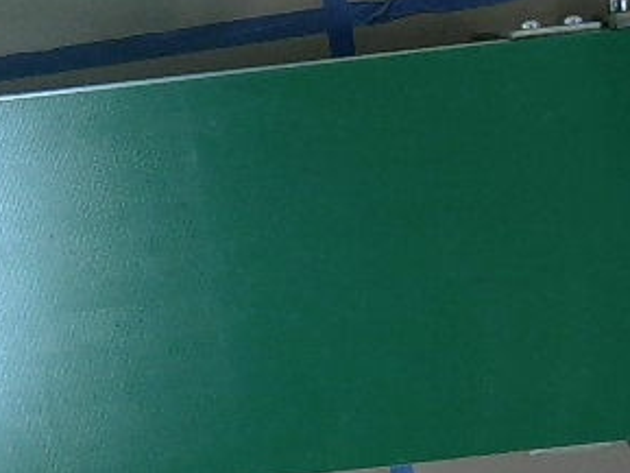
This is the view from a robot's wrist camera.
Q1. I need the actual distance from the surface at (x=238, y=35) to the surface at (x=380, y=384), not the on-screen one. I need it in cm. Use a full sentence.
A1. The straight-line distance between the surface at (x=238, y=35) and the surface at (x=380, y=384) is 15.1 centimetres.

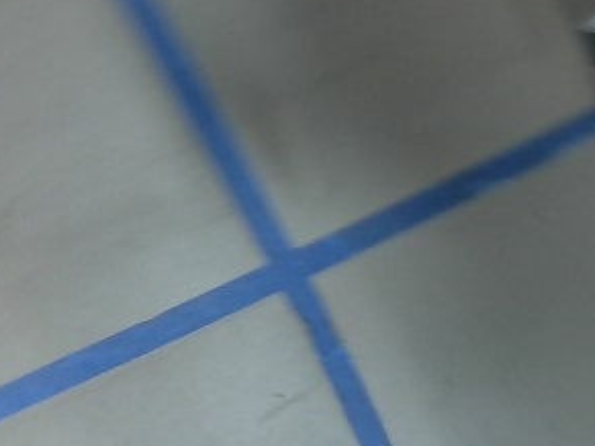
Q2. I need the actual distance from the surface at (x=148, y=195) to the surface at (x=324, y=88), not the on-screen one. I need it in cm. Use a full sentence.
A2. The straight-line distance between the surface at (x=148, y=195) and the surface at (x=324, y=88) is 6.2 centimetres.

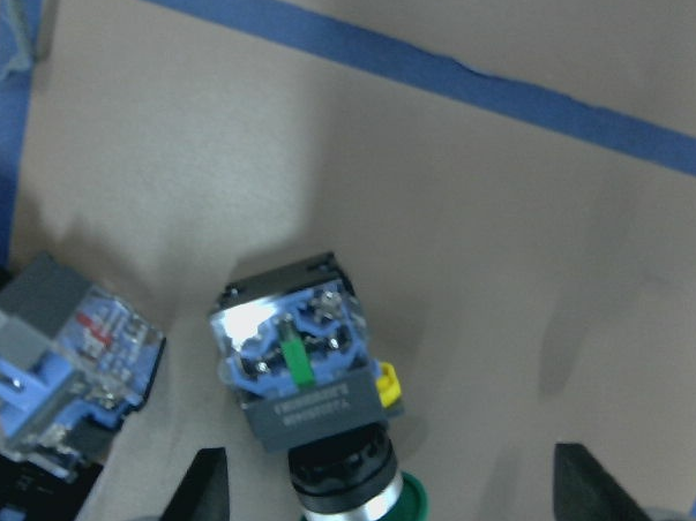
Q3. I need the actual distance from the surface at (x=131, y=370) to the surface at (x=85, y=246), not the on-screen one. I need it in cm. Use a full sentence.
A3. The straight-line distance between the surface at (x=131, y=370) and the surface at (x=85, y=246) is 4.2 centimetres.

